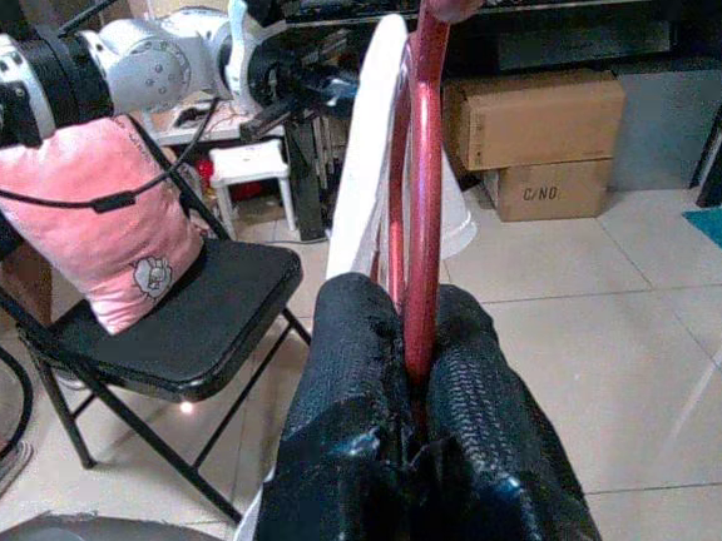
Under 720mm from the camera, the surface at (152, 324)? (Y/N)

N

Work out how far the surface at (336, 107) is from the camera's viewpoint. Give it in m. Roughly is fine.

That's 0.34m.

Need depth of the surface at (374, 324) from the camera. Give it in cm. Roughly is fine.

That's 7cm.

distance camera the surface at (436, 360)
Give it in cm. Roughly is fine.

Somewhere near 7cm.

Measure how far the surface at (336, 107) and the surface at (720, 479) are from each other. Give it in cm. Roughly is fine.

Looks like 107cm.

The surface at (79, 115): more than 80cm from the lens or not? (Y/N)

N

